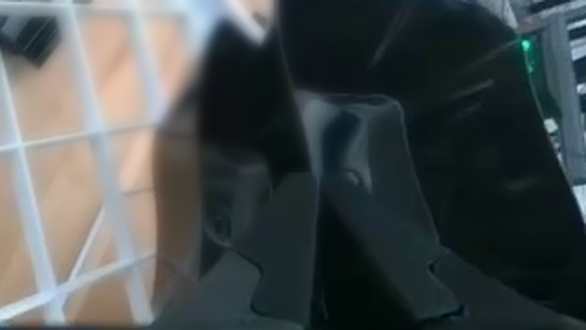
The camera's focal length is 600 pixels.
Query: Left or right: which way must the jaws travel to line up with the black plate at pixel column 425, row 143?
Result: right
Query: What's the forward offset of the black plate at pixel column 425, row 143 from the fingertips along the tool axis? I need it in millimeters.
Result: 54 millimetres
